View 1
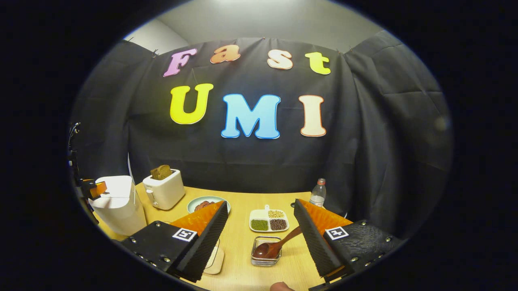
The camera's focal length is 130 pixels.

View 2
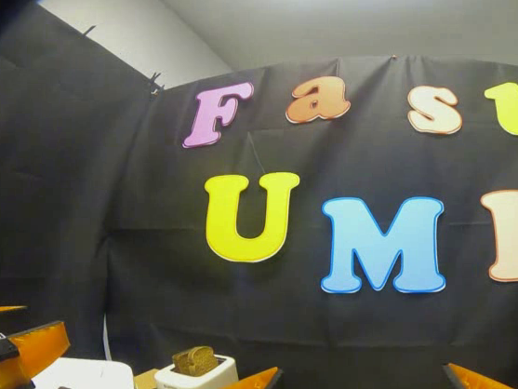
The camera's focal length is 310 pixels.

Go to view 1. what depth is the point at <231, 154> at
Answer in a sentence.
The camera is separated from the point at <231, 154> by 0.767 m.

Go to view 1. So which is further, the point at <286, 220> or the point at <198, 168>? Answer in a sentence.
Of the point at <286, 220> and the point at <198, 168>, the camera is farther from the point at <198, 168>.

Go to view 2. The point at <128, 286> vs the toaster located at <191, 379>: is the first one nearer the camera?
no

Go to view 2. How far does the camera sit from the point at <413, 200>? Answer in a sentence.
The point at <413, 200> has a depth from the camera of 0.762 m.

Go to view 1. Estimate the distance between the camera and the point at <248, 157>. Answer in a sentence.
The point at <248, 157> is at a depth of 0.768 m.

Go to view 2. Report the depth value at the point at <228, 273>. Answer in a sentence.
The depth of the point at <228, 273> is 0.922 m.

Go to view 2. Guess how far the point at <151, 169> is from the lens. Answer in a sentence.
By my estimate, the point at <151, 169> is 1.225 m from the camera.

